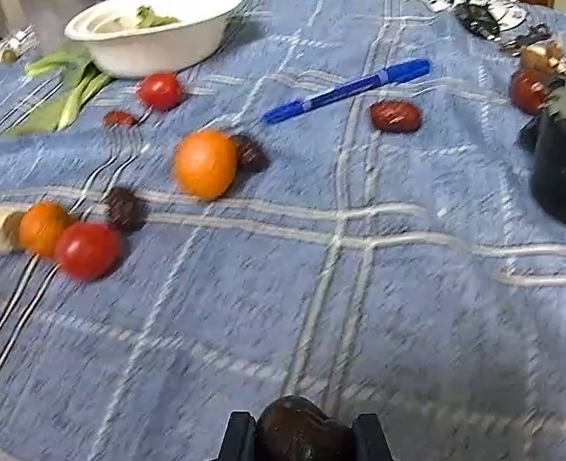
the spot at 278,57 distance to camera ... 35.9 centimeters.
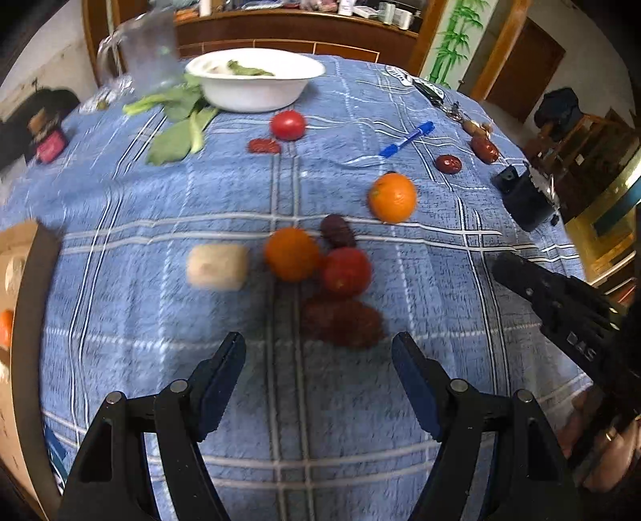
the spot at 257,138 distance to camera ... 19.5 centimeters.
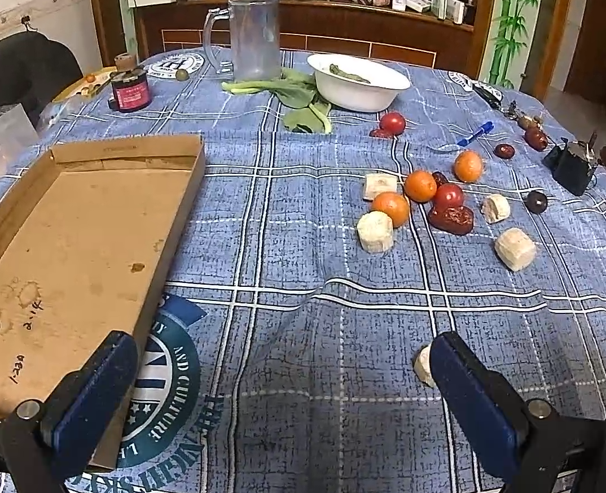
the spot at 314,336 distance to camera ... 22.7 centimeters.
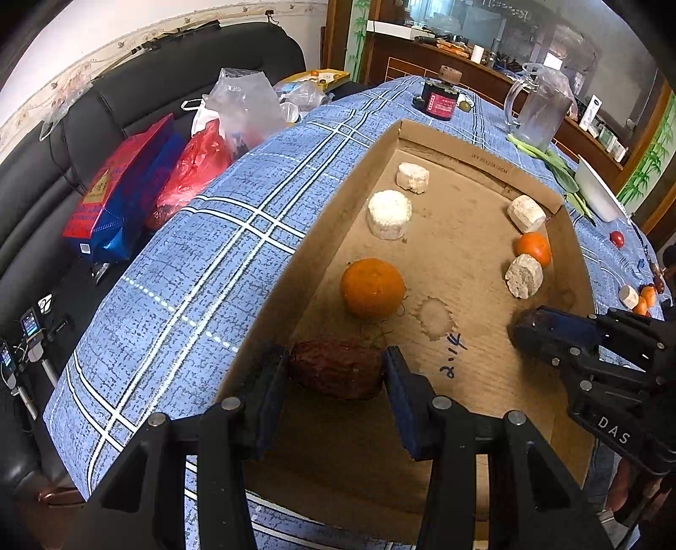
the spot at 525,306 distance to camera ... 15.8 centimeters.
